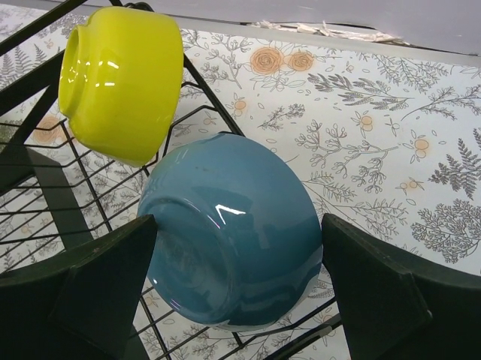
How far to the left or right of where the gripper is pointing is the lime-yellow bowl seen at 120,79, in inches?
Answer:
2.7 in left.
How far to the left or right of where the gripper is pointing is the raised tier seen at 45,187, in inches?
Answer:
7.1 in left.
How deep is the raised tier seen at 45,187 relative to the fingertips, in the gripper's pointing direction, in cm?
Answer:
Approximately 8.8 cm.
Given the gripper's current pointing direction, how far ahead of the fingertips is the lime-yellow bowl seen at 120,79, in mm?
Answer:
Approximately 71 mm.
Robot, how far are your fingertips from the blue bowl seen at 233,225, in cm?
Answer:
Approximately 2.2 cm.
